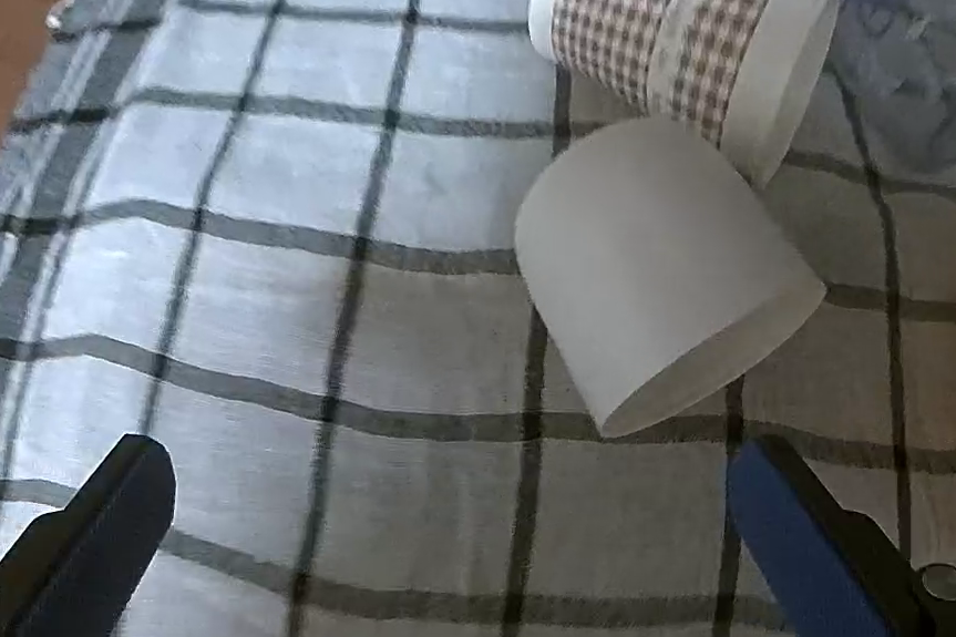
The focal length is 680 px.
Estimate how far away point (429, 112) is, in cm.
24.7
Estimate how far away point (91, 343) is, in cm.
21.5
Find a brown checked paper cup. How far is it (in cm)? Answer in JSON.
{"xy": [708, 42], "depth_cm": 18.3}
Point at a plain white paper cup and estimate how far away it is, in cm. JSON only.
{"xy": [665, 281], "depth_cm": 14.4}
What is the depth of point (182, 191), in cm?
23.9
